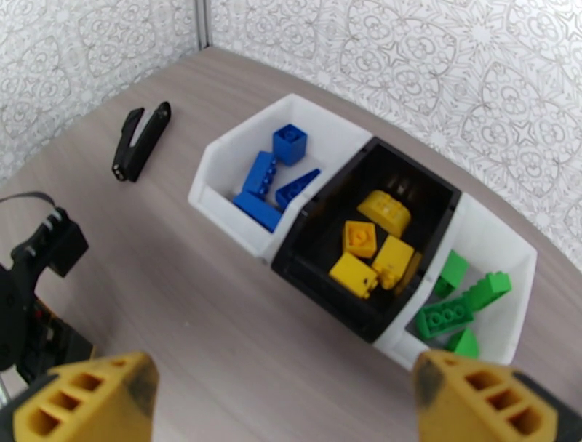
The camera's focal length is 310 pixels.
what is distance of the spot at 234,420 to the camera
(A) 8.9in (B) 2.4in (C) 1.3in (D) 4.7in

A

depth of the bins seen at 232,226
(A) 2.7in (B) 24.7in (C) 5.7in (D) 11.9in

D

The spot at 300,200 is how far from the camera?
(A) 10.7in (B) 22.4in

A

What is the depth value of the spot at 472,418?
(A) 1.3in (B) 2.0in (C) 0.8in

B

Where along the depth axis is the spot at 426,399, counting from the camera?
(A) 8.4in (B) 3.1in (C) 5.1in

B

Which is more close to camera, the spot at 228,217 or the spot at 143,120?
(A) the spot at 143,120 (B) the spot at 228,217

B

